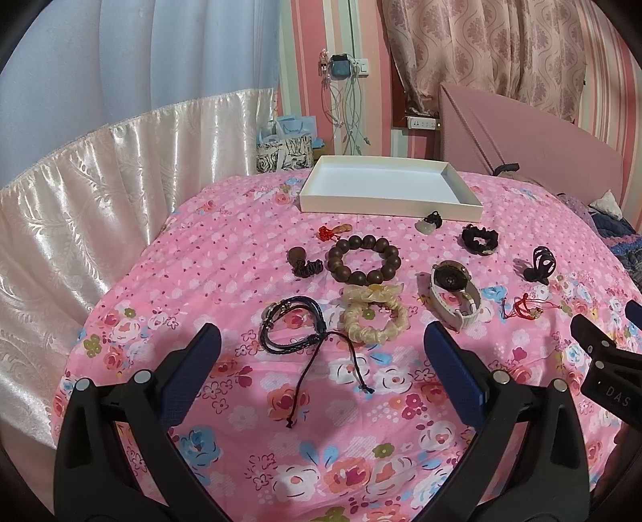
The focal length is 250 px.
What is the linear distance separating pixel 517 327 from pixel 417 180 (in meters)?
0.41

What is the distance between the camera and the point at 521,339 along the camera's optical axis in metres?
0.19

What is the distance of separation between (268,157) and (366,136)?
58.3 centimetres

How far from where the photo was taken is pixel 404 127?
1.08 meters

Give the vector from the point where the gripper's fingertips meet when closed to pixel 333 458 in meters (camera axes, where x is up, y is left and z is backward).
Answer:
(-0.116, -0.009, -0.009)

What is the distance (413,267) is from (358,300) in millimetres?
107

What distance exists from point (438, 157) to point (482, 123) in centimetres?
31.4

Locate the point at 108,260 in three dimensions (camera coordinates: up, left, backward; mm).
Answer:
(-7, 339, -288)

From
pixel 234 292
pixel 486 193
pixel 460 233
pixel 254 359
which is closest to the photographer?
pixel 254 359

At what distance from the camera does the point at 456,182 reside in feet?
1.58

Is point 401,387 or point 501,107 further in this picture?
point 501,107

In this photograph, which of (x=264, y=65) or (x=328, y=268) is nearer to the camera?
(x=328, y=268)

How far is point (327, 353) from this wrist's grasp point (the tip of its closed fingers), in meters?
0.11

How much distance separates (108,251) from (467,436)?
50.5 centimetres

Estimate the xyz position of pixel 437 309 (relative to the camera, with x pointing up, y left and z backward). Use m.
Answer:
(-0.058, -0.125, -0.242)

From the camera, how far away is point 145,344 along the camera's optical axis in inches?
8.42

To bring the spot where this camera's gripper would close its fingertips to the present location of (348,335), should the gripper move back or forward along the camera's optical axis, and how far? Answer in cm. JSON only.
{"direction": "forward", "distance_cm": 9.0}

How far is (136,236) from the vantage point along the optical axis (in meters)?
0.36

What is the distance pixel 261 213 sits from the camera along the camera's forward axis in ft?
1.38

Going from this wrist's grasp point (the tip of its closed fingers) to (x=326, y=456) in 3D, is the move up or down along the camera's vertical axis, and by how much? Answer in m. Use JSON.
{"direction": "down", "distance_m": 0.115}

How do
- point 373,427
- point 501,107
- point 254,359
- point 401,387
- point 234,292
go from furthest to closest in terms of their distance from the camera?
point 501,107
point 234,292
point 254,359
point 401,387
point 373,427

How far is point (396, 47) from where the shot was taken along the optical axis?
0.79m

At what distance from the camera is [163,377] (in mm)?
63

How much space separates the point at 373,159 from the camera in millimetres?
578

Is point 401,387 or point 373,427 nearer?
point 373,427

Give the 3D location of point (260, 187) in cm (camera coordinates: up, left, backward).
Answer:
(15.0, 13.4, -52.4)

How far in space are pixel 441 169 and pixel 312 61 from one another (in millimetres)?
856
